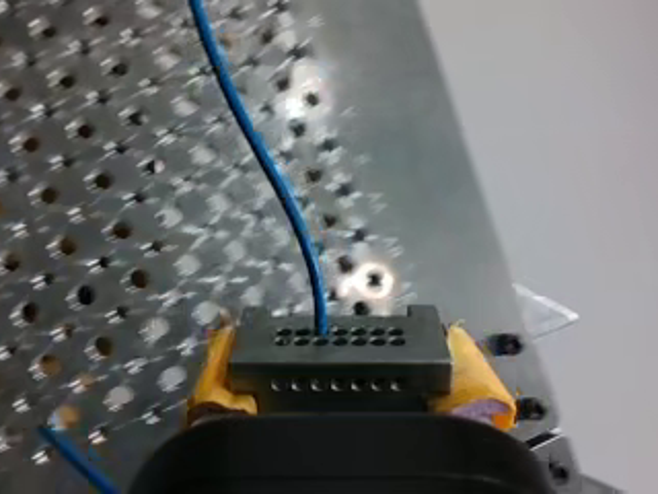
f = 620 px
**Question:** Could you figure out which of the point at (171, 145) and the point at (578, 427) is farther away?
[a] the point at (171, 145) [b] the point at (578, 427)
**Answer:** b

**Question:** Please tell me the depth of the point at (35, 320) as seen from the camera.
[a] 8.8 inches [b] 4.2 inches [c] 6.1 inches [d] 2.9 inches
**Answer:** a

**Question:** camera to the point at (319, 145) distance pls
[a] 17.2 inches [b] 10.1 inches
**Answer:** b

**Question:** How much is the distance from the point at (237, 184) to the point at (638, 173)?
[a] 15.9 inches [b] 31.9 inches [c] 7.9 inches
**Answer:** c

**Question:** What's the depth to the point at (638, 173)?
[a] 19.6 inches [b] 12.2 inches [c] 31.4 inches [d] 50.4 inches
**Answer:** b

**Question:** camera to the point at (184, 235) distance pls
[a] 26.8 inches [b] 15.9 inches [c] 9.5 inches [d] 45.0 inches
**Answer:** c

**Question:** The point at (237, 184): less than 20 inches from camera?
[a] Yes [b] No
**Answer:** a

